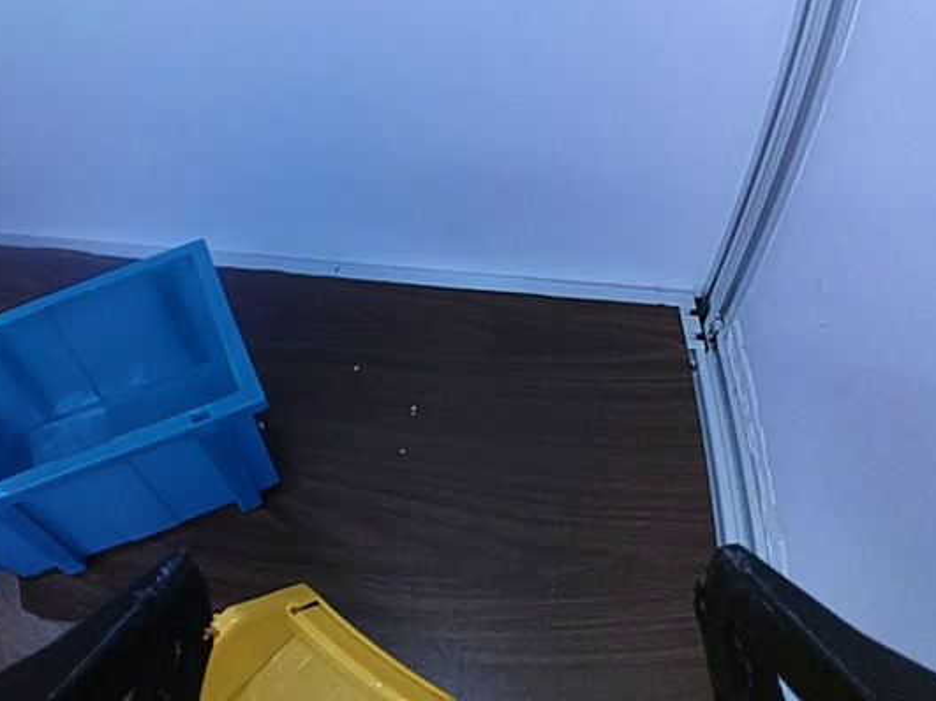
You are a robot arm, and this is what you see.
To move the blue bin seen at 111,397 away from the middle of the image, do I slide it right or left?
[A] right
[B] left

B

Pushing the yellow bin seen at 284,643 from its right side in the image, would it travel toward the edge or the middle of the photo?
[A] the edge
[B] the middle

A

